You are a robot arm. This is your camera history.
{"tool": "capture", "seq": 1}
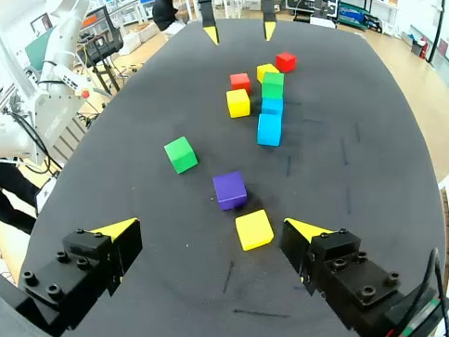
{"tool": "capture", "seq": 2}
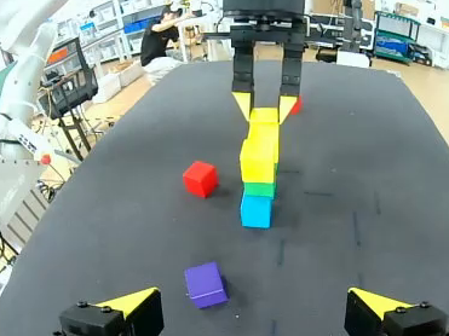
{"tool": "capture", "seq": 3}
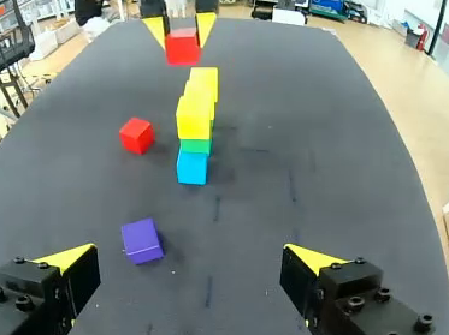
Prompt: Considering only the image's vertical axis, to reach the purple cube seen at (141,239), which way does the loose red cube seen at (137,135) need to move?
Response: Down.

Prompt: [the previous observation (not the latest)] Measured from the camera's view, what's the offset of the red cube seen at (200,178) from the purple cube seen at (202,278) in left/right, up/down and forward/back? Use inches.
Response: Left by 0.9 in, up by 3.8 in and forward by 3.4 in.

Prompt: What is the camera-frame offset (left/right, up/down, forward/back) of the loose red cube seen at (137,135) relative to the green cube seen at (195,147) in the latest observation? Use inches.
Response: Left by 2.8 in, up by 0.6 in and forward by 1.4 in.

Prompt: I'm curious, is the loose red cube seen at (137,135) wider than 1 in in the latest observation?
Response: Yes.

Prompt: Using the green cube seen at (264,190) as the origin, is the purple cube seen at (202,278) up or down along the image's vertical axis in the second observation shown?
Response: Down.

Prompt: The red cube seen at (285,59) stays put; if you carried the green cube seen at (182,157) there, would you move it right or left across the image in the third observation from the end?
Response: Right.

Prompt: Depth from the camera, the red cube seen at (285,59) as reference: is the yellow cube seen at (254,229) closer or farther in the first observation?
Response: Closer.

